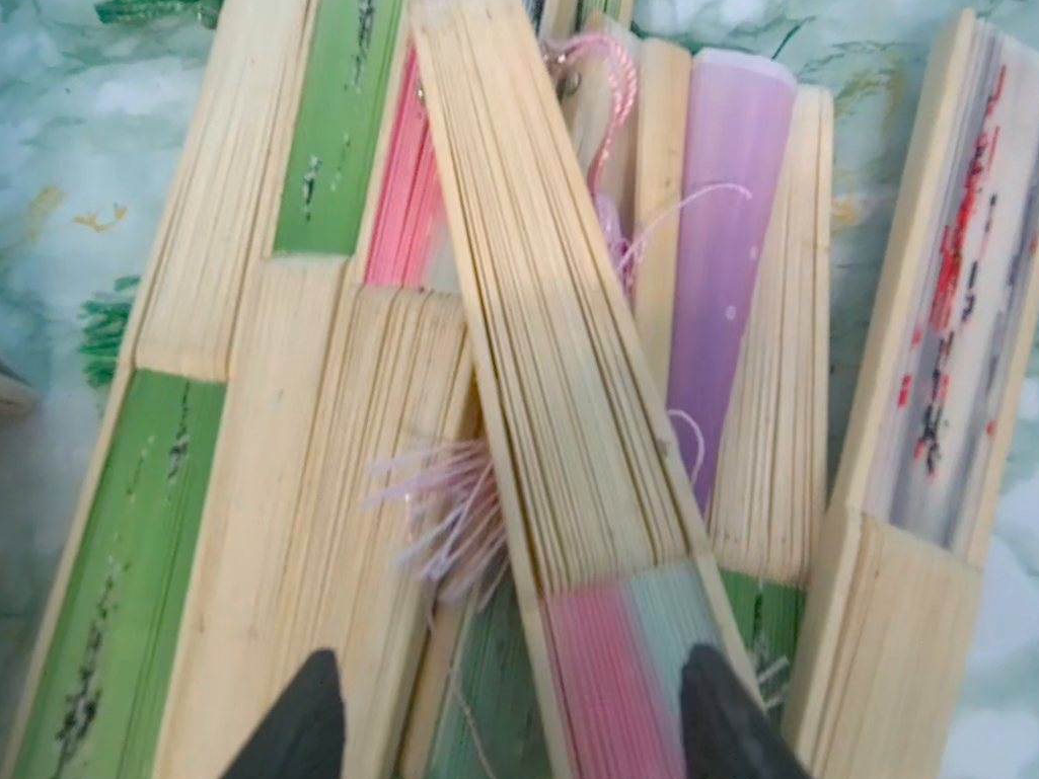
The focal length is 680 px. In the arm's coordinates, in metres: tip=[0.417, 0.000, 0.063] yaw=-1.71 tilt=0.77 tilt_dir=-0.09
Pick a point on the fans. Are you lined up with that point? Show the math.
Fans: at (533, 297)
Going straight down, the gripper lands at: (495, 659)
Error right in the picture ≈ 0.008 m
Error up in the picture ≈ 0.060 m
Picture right, in the arm's axes = (cos(yaw), sin(yaw)) = (cos(-1.71), sin(-1.71)) = (-0.139, -0.990)
Picture up, in the arm's axes = (-sin(yaw), cos(yaw)) = (0.990, -0.139)
Move = error right × picture right + error up × picture up = 0.008 × (-0.139, -0.990) + 0.060 × (0.990, -0.139) = (0.058, -0.016) m
Goal = tip + move = (0.417, 0.000) + (0.058, -0.016) = (0.475, -0.016) m
Length of the move = √(0.058² + (-0.016)²) = 0.060 m
Lined up (within 0.02 m)? 0.060 ≥ 0.02, so no
